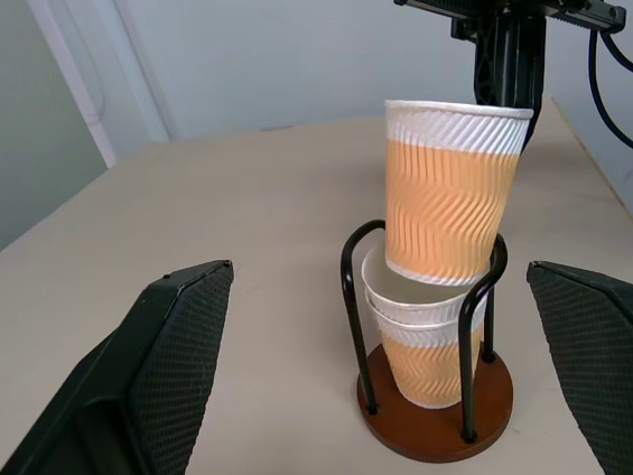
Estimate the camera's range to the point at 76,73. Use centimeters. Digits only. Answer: 91.7
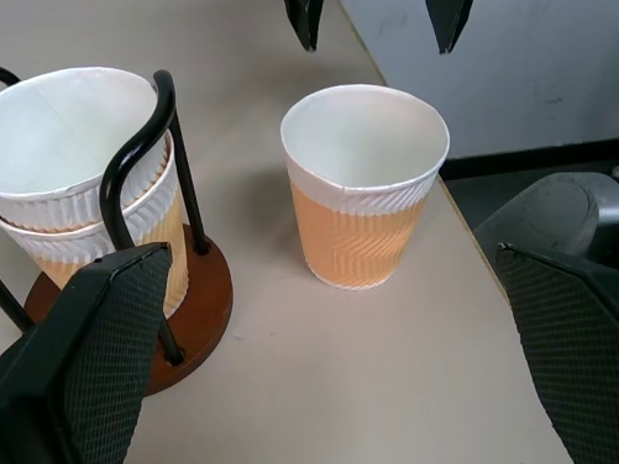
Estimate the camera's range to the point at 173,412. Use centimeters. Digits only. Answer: 21.3
